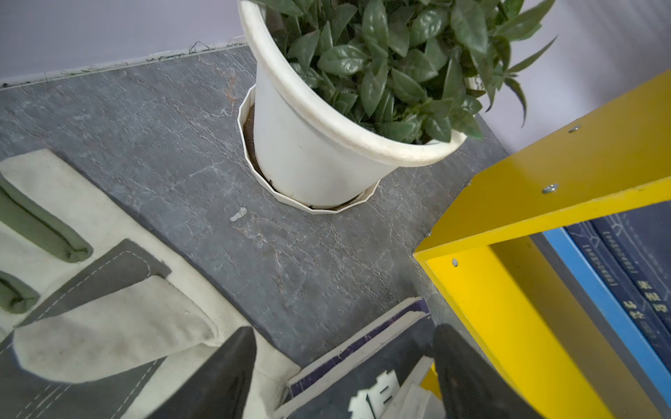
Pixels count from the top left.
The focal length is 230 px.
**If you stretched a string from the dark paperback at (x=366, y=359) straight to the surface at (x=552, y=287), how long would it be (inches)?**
13.9

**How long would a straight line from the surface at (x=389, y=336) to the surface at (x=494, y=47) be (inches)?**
7.8

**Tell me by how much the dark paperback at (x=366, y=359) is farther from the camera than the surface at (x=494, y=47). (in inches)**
2.7

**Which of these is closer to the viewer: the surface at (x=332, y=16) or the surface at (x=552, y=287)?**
surface at (x=332, y=16)

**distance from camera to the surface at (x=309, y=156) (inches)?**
6.3

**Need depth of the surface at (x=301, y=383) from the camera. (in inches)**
7.1

